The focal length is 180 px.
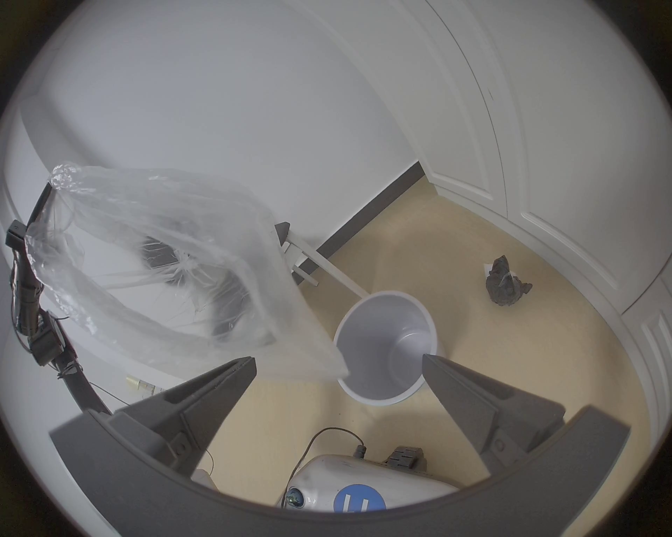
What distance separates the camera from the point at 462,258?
0.53m

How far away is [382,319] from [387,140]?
0.81m

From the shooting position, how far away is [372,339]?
1.567 feet

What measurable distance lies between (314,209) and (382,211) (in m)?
0.37

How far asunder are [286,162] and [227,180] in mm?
283

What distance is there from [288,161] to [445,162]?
628 millimetres

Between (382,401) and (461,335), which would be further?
(461,335)

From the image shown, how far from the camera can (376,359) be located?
1.572 feet

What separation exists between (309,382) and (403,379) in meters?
0.40

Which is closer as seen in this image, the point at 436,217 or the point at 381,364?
the point at 381,364

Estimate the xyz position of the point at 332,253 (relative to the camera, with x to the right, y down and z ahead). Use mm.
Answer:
(-18, -92, 1053)

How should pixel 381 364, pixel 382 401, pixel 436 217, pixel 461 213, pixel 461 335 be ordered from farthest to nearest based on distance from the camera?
pixel 436 217 → pixel 461 213 → pixel 381 364 → pixel 461 335 → pixel 382 401

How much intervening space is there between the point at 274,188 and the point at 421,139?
25.45 inches

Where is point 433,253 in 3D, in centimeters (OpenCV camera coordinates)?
(36.1, -5.6, 61.8)

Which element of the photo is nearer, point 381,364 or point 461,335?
point 461,335

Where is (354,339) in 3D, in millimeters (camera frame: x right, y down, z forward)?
(47, 178, 438)

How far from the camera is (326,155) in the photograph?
2.407 feet

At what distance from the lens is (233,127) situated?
569 mm

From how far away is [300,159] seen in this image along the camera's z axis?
28.46 inches

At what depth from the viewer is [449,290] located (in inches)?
20.10

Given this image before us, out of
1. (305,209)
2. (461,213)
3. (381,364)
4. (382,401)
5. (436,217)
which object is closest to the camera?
(382,401)

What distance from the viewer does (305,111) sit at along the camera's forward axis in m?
0.60

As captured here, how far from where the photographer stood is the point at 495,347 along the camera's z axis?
0.34 meters
